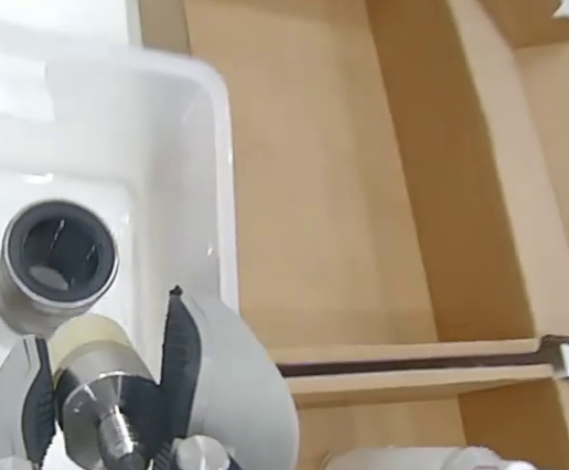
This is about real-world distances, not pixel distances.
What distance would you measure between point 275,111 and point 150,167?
0.413 feet

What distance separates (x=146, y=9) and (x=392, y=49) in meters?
0.203

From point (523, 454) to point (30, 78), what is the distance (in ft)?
1.188

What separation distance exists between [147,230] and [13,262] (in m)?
0.112

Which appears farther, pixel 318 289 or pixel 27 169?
pixel 318 289

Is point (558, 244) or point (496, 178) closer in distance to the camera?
point (496, 178)

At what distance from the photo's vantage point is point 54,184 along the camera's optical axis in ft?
0.982

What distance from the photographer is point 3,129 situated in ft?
0.848

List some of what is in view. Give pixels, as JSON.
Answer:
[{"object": "small metal bolt", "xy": [99, 409]}]

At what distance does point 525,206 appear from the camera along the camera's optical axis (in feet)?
1.391

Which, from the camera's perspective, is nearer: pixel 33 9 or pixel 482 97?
pixel 33 9

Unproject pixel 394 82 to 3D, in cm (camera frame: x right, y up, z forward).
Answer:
(8.0, 11.6, 46.8)

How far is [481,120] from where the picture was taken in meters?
0.408

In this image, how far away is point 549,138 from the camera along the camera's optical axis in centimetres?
58.5

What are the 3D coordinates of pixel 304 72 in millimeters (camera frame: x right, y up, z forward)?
(11, 119, 433)

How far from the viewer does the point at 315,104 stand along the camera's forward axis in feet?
1.403

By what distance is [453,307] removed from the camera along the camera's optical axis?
40.4 cm

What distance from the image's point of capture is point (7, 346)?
9.87 inches
